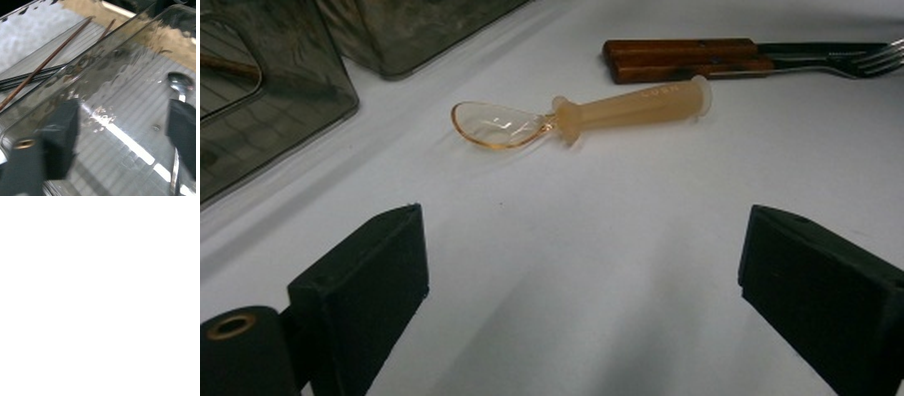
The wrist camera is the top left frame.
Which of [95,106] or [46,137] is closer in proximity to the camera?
[46,137]

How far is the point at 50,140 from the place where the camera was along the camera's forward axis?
0.073 metres

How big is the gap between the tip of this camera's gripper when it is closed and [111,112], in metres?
0.122

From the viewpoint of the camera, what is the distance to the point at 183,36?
247 millimetres

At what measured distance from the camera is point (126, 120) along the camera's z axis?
0.733 feet

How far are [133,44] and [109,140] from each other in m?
0.120

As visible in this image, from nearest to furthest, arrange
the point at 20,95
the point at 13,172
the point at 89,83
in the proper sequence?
the point at 13,172, the point at 89,83, the point at 20,95

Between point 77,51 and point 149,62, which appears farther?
point 77,51

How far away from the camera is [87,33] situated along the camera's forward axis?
337 millimetres

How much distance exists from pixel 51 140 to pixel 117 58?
15.3 centimetres

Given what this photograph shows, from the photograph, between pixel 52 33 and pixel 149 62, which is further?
pixel 52 33

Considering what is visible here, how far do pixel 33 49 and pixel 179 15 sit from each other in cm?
24.3

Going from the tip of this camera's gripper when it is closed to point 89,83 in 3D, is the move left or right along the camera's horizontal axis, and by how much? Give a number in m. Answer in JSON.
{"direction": "left", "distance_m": 0.023}

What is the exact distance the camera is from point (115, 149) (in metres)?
0.204

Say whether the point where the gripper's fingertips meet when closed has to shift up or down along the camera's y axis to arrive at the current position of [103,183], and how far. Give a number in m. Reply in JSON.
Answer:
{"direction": "down", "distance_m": 0.083}

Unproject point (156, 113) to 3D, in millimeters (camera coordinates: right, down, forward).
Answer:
(75, 19, 224)

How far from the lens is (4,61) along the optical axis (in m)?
0.297

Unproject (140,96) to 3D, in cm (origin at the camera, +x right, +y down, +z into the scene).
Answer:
(5.9, -0.2, 24.1)

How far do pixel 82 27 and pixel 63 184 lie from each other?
0.908 feet

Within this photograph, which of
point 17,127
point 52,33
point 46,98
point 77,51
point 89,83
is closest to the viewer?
point 17,127

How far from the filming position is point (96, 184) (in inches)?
7.32

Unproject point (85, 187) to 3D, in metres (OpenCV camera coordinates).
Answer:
(-0.013, 0.094, 0.186)

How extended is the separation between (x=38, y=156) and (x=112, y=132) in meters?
0.160

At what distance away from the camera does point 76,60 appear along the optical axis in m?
0.191

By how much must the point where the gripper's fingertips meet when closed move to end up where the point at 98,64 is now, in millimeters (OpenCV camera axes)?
(-13, -42, 74)

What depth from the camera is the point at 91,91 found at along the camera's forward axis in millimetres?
214

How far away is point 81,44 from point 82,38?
0.053ft
